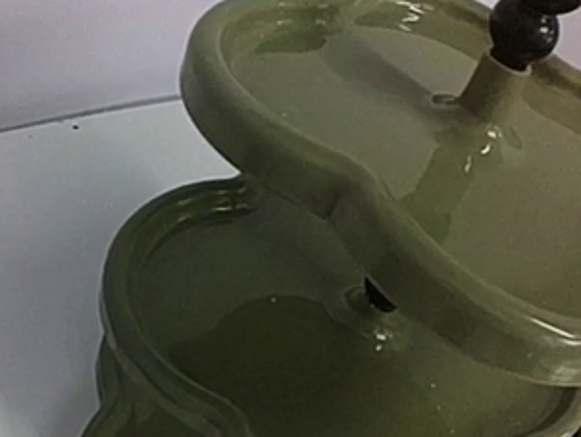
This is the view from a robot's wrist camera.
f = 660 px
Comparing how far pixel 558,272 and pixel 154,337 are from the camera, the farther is pixel 154,337.
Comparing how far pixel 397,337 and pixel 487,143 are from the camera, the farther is pixel 397,337.
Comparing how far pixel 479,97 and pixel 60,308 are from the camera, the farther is pixel 60,308.
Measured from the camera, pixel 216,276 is 30.0 cm away.
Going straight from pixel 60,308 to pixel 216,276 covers 16.8 cm.
